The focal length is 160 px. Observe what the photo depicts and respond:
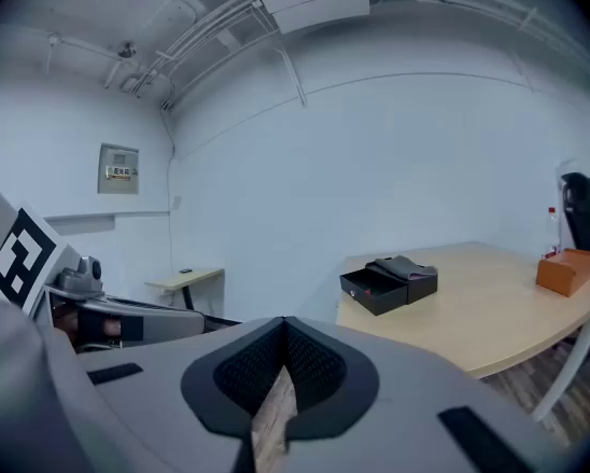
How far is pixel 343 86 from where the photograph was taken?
989 millimetres

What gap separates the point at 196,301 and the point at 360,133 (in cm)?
257.2

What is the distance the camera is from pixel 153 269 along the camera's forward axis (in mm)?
1530

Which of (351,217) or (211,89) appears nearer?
(351,217)

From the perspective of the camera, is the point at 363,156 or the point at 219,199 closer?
the point at 363,156

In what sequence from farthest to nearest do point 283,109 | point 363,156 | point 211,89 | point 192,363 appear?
point 211,89
point 283,109
point 363,156
point 192,363

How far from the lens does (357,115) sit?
3.264 feet

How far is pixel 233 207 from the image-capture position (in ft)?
4.826

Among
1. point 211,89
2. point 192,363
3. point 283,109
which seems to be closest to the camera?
point 192,363

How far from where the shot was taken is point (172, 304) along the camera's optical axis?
5.532 ft

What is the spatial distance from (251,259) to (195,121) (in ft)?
6.030

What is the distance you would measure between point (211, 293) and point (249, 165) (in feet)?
4.904

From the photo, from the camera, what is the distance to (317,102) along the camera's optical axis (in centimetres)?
107.9

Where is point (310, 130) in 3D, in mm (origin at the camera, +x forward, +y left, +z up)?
(1130, -125, 821)

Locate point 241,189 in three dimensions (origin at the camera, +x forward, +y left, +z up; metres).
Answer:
(1.412, 0.487, 0.434)

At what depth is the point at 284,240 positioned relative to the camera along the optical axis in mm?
1320

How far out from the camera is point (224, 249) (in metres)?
1.573

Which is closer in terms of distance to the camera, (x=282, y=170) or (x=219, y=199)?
(x=282, y=170)

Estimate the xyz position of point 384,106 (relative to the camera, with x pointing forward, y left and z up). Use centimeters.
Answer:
(91.6, -66.6, 95.2)

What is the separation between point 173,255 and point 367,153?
7.656 ft

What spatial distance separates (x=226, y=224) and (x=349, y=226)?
1.134 m

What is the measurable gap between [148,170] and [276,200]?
1.699 m

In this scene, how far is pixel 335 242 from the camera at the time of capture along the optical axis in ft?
3.865
